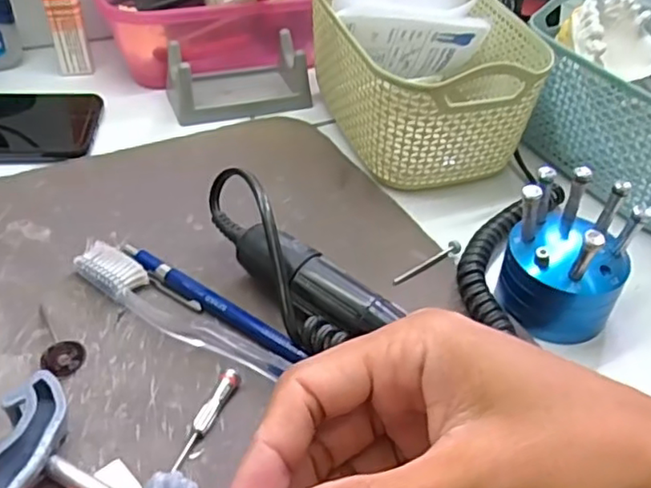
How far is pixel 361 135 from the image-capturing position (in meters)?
0.397

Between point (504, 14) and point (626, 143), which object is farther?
point (504, 14)

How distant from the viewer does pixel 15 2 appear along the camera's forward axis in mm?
477

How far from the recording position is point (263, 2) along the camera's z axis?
459mm

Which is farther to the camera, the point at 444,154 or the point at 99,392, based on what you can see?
the point at 444,154

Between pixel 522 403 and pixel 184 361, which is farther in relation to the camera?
pixel 184 361

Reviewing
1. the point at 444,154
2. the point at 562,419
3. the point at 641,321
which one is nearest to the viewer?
the point at 562,419

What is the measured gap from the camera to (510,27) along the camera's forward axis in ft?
1.336

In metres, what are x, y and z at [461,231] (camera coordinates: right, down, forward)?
(0.079, -0.007, 0.365)

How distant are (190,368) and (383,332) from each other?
0.126m

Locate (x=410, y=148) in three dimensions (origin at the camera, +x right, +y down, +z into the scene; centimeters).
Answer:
(5.0, -5.5, 36.6)

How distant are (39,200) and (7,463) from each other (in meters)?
0.176

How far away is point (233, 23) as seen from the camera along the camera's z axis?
1.546ft

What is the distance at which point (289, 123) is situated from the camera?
445 mm

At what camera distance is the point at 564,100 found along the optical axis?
1.274 ft

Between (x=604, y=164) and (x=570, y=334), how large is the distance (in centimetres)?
12.8

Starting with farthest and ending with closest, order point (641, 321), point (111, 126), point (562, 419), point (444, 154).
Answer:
point (111, 126) > point (444, 154) > point (641, 321) > point (562, 419)

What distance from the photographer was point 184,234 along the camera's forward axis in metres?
0.356

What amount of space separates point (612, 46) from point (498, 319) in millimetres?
239

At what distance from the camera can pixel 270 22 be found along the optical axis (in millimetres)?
484

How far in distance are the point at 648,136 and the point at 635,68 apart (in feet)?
0.314

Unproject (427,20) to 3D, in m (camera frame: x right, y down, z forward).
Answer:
(0.065, -0.143, 0.400)

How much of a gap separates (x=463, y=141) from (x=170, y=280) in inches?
7.21
